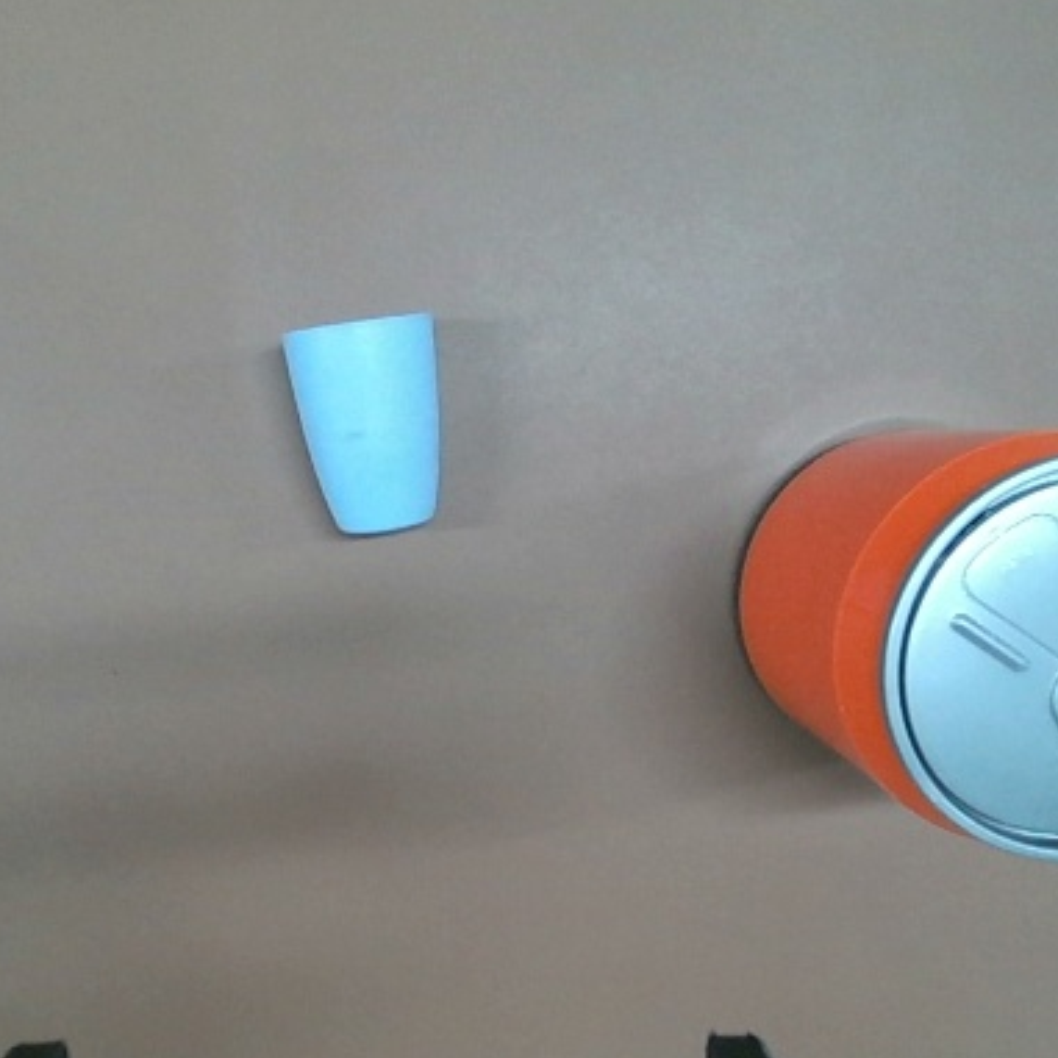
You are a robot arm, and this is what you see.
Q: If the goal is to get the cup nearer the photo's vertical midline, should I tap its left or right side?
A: Left.
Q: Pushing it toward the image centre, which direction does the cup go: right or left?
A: Right.
